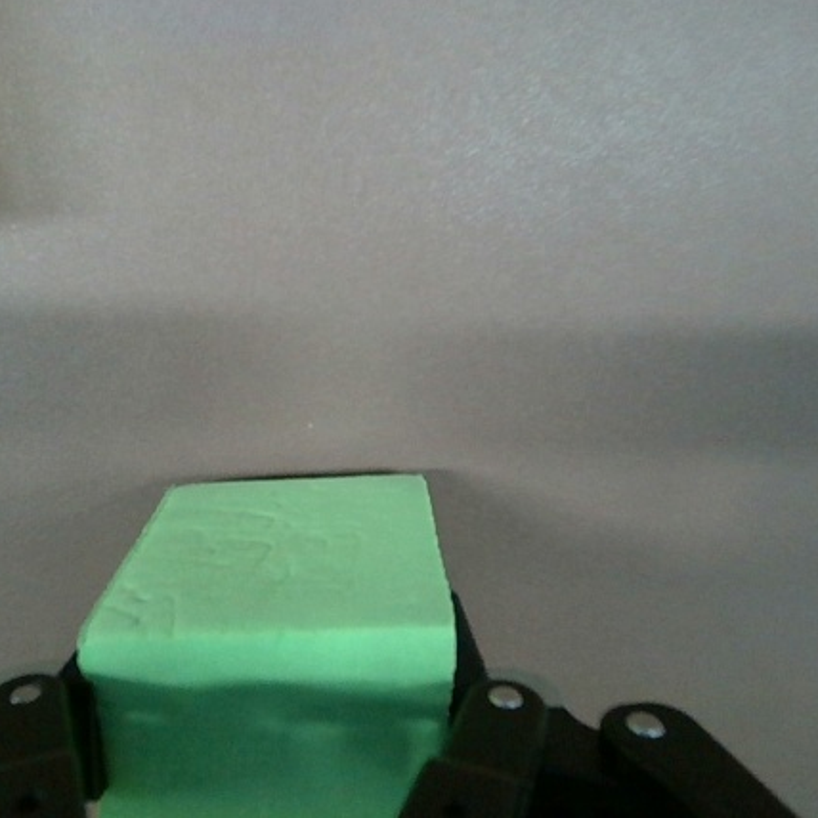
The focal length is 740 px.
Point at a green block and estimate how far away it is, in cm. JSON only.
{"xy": [268, 637], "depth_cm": 11.3}
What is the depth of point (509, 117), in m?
0.168
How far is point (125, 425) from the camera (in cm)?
17.7
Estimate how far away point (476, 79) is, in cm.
16.7
